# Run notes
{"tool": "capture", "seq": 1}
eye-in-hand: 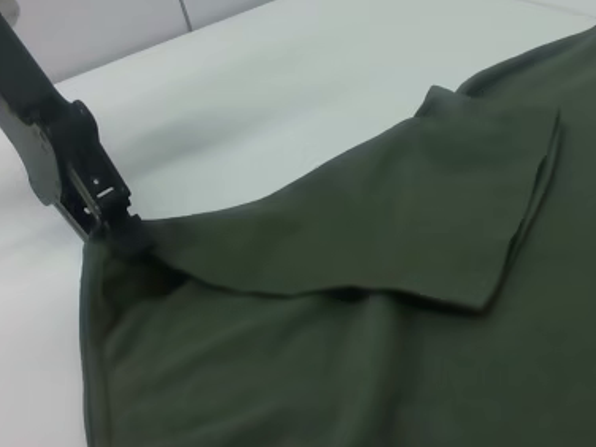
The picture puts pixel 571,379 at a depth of 14.5 inches.
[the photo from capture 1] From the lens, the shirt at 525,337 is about 15.6 inches away.
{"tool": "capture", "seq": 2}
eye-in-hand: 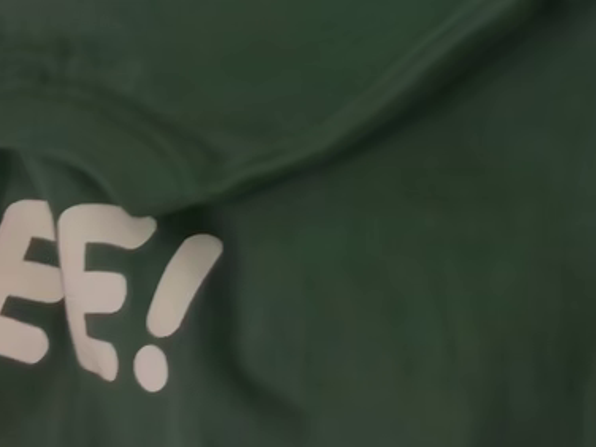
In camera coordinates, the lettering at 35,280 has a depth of 13.3 inches.
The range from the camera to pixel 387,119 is 10.8 inches.
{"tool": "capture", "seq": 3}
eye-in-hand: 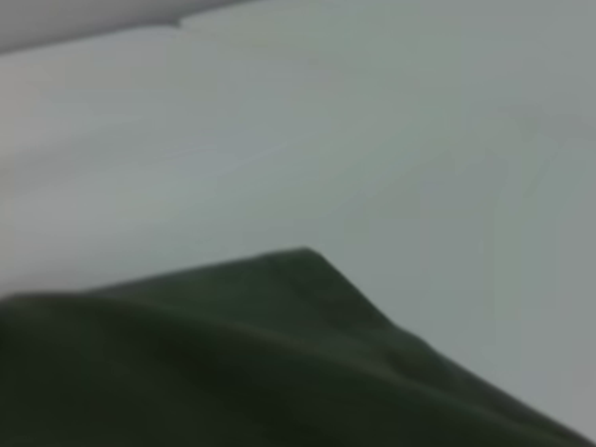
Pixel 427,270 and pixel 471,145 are 5.9 inches apart.
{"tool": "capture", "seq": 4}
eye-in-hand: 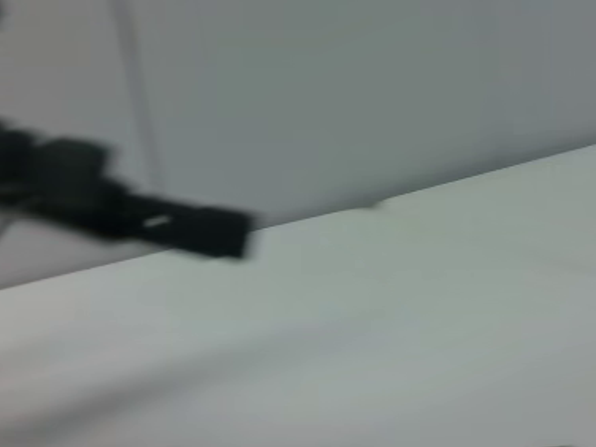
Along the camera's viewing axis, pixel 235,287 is 28.5 inches out.
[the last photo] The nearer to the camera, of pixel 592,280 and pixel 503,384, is pixel 503,384.
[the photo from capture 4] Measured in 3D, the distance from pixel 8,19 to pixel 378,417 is 18.1 inches.
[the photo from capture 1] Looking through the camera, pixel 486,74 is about 25.0 inches away.
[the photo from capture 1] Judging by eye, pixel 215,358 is 17.2 inches from the camera.
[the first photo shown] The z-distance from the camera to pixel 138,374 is 17.5 inches.
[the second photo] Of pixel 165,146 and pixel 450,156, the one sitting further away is pixel 165,146.
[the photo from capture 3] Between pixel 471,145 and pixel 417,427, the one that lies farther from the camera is pixel 471,145.
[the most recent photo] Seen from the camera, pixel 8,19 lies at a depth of 29.9 inches.
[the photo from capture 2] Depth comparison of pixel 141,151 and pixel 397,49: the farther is pixel 141,151.
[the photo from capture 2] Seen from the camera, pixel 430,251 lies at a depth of 10.3 inches.
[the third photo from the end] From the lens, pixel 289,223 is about 11.3 inches away.
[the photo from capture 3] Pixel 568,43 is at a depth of 27.3 inches.
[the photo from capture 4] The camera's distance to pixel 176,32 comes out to 32.5 inches.
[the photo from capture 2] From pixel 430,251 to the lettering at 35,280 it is 5.9 inches.
